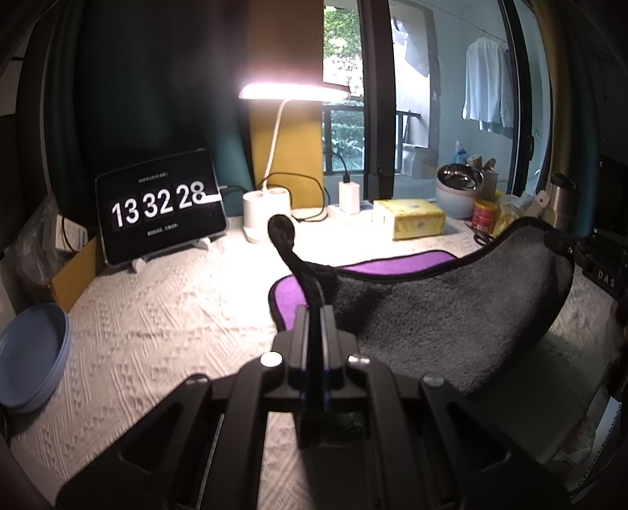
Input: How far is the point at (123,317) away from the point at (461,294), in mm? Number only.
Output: 376
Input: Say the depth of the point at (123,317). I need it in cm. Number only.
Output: 23.6
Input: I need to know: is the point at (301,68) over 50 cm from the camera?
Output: no
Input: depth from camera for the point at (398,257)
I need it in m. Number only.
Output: 0.356
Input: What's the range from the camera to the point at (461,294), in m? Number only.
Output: 0.161
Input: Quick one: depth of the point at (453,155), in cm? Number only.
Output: 203.9
